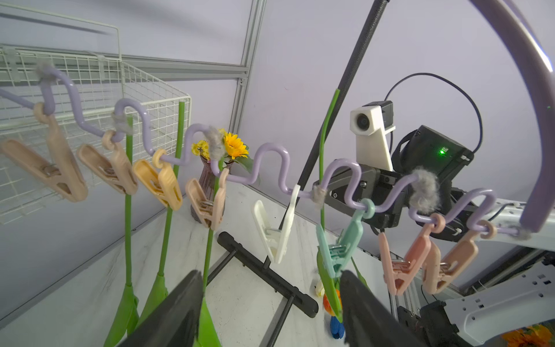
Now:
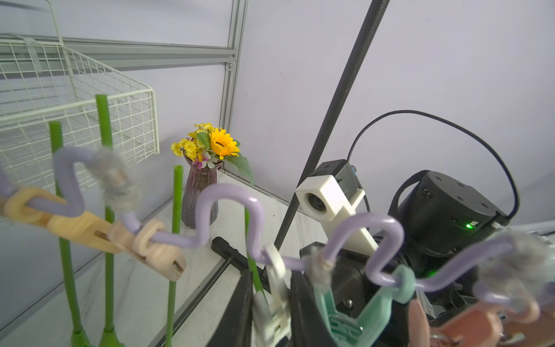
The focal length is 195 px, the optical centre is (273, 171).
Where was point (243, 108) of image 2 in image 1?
[251, 118]
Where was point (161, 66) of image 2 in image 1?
[186, 79]
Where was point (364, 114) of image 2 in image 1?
hidden
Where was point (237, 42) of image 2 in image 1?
[249, 61]
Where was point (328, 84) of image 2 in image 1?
[328, 101]
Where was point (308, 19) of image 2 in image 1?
[312, 46]
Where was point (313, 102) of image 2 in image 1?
[314, 116]
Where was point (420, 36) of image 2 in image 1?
[406, 64]
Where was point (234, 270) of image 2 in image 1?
[237, 262]
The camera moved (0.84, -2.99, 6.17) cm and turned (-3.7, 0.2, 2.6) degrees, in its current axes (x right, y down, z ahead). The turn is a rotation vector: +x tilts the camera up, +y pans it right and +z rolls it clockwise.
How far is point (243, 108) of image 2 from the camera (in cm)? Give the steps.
Same point in image 1: (251, 118)
Lens distortion: small
Corrected for the turn = (251, 118) rotated by (3.7, -0.2, -2.6) degrees = (247, 105)
Parallax in x = 247 − 243 = 4 px, too small to triangulate
Depth ≈ 69.3 cm
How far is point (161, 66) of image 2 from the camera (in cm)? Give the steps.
Same point in image 1: (186, 79)
Lens distortion: small, but non-square pixels can throw off triangulation
Depth ≈ 41.4 cm
